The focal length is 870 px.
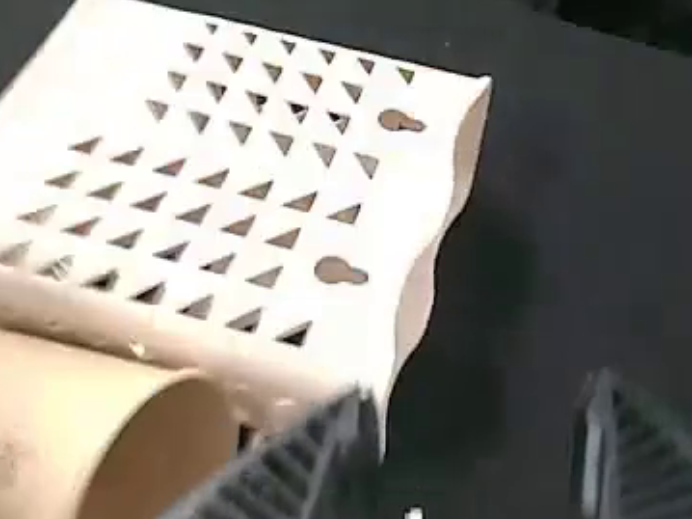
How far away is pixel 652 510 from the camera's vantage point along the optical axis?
0.10m

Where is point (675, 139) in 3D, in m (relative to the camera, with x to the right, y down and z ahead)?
(0.144, -0.052, 0.371)

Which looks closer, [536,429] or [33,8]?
[536,429]

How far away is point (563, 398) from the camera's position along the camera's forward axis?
12.45 inches

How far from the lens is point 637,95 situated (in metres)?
0.38

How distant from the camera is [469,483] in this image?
11.88 inches

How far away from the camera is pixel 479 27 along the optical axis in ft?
1.32

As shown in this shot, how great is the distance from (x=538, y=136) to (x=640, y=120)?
0.156 ft

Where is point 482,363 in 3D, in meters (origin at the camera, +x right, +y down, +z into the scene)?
(0.051, 0.039, 0.323)

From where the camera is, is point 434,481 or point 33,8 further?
point 33,8

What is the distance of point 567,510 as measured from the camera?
297 millimetres

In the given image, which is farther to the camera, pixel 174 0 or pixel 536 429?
pixel 174 0

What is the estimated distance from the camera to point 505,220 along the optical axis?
1.157 feet

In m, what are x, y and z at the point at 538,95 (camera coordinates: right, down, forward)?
(0.086, -0.073, 0.383)

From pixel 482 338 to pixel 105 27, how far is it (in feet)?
0.59

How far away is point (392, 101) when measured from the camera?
12.01 inches

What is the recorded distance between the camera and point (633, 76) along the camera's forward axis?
1.272 feet

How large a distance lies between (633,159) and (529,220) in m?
0.06

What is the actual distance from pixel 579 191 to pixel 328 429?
262 millimetres

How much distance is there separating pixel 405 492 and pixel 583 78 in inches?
8.01
